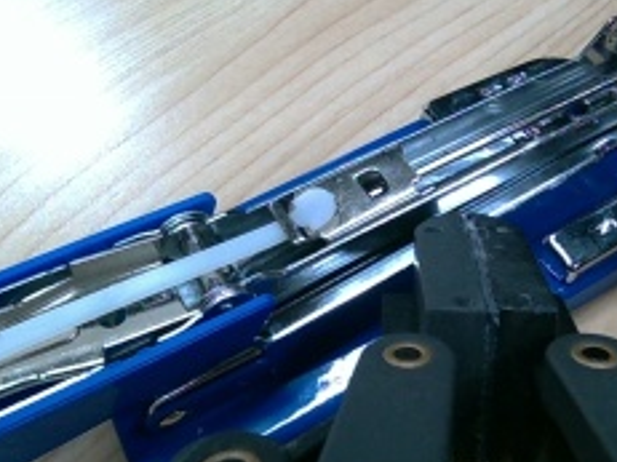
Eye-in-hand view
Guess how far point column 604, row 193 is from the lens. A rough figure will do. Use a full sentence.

The range from the camera to point column 604, row 193 is 0.11 metres.

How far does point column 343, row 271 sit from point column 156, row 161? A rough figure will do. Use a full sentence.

The actual distance between point column 156, row 161 and point column 343, row 271 is close to 0.07 metres.

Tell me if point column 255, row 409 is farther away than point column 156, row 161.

no

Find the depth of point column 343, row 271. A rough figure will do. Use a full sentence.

Relative to the camera, point column 343, row 271 sits at a depth of 0.10 metres.

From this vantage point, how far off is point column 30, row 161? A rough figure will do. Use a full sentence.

The distance from the camera to point column 30, row 161 is 0.16 metres.

